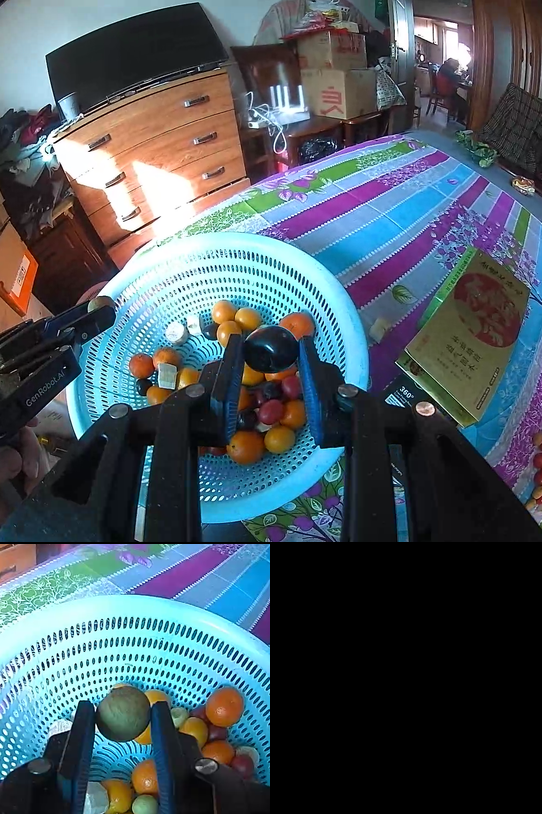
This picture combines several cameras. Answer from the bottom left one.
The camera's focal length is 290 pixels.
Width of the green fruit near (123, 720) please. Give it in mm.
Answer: 25 mm
